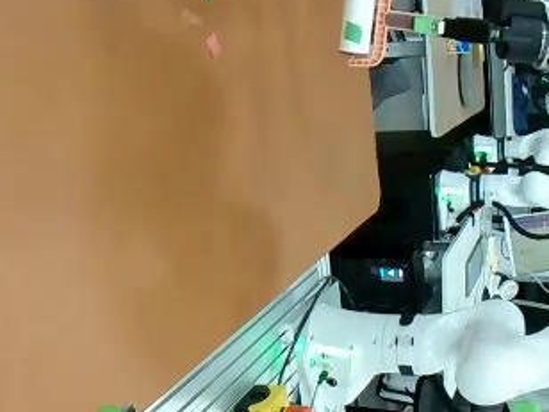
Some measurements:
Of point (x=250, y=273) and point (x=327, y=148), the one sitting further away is point (x=327, y=148).
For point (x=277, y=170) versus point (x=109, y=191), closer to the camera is point (x=109, y=191).
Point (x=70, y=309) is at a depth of 526 mm.
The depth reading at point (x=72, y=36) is 531 mm.
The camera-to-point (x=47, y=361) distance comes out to 494 mm.
